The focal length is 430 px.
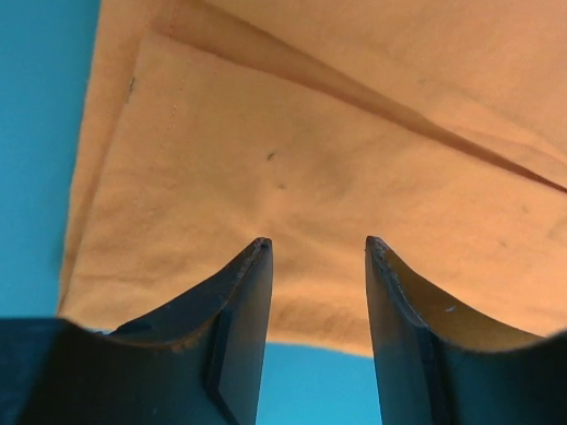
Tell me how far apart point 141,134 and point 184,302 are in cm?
7.5

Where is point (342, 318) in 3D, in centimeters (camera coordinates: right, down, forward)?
(2.8, 5.1, 20.6)

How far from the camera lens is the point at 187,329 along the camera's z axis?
7.5 centimetres

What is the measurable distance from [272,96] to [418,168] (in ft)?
0.21

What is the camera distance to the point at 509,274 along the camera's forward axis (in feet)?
0.67

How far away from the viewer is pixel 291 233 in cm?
17.5

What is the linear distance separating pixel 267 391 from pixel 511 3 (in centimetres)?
20.7

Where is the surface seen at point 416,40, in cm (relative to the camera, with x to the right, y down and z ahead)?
(4.5, -5.7, 13.7)

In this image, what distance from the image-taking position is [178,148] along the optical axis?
15.0cm

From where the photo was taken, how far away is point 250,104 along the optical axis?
0.14m

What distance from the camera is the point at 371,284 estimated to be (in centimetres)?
12.8

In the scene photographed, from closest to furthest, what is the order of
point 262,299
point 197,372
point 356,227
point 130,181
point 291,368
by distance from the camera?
1. point 197,372
2. point 262,299
3. point 130,181
4. point 356,227
5. point 291,368

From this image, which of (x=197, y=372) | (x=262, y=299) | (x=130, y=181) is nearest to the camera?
(x=197, y=372)

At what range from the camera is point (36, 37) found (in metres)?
0.13

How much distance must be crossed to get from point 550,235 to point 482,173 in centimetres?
5.7

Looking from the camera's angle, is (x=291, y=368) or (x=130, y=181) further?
(x=291, y=368)

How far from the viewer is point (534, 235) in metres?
0.19

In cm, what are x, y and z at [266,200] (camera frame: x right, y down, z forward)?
(-0.7, -0.5, 16.6)

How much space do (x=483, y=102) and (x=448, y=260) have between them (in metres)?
0.07

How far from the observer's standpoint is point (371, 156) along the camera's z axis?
159 millimetres

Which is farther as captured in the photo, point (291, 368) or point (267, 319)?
point (291, 368)

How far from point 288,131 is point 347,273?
73 millimetres

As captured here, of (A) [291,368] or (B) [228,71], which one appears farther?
(A) [291,368]
